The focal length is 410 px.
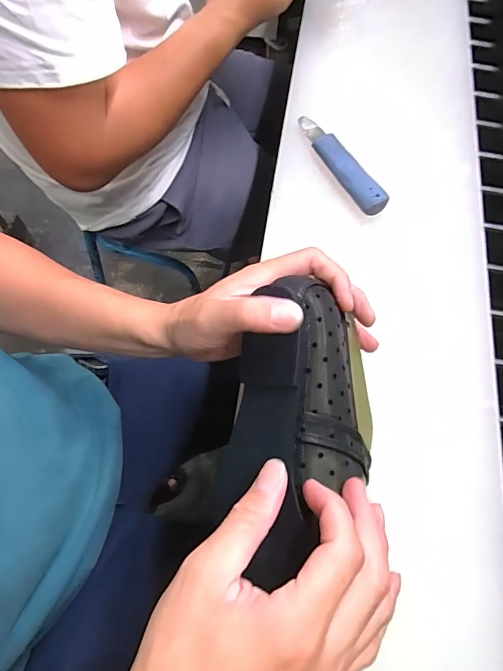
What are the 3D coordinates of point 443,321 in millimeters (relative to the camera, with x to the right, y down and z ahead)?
(199, -15, 425)

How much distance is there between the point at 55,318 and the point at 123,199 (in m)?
0.32

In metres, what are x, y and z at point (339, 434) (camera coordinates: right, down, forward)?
(0.060, 0.067, 0.281)

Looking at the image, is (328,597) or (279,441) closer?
(328,597)

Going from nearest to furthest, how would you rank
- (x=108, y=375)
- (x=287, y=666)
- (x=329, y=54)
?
(x=287, y=666) → (x=108, y=375) → (x=329, y=54)

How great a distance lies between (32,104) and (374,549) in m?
0.44

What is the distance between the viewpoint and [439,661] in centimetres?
30.1

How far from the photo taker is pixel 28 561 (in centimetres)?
27.8

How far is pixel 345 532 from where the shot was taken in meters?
0.21

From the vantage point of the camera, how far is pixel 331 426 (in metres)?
0.28

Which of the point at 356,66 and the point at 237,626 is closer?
the point at 237,626

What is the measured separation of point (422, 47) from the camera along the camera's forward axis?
60.9 cm

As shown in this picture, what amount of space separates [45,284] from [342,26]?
601 mm

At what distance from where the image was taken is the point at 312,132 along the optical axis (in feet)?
1.62

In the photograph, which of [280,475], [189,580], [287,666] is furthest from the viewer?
[280,475]

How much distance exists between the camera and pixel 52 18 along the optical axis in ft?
1.05

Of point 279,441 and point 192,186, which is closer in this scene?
point 279,441

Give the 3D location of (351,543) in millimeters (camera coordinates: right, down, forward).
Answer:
(51, 106, 209)

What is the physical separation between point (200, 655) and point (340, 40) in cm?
75.6

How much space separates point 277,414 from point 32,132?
1.170ft

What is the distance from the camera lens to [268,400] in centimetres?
28.4

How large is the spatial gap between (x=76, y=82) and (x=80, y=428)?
12.30 inches

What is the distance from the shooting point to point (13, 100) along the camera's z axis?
1.193ft
